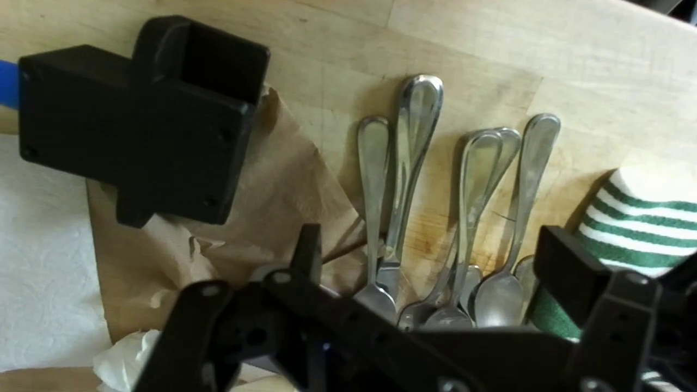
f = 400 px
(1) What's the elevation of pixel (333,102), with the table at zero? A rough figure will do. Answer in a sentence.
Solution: It's 0 centimeters up.
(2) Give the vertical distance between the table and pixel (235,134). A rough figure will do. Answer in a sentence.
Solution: It's 5 centimeters up.
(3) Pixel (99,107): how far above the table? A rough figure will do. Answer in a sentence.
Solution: Its height is 5 centimeters.
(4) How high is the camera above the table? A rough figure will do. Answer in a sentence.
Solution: The camera is at 21 centimeters.
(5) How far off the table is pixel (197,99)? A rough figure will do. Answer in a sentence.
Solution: It's 5 centimeters up.
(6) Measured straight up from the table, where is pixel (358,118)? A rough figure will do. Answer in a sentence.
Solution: Its height is 0 centimeters.
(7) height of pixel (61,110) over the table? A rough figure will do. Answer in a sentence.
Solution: Its height is 5 centimeters.
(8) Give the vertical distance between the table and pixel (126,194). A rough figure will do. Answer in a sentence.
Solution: It's 5 centimeters up.
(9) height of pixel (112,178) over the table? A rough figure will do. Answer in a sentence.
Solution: It's 5 centimeters up.
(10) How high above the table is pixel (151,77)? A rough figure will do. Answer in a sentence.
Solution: Its height is 5 centimeters.
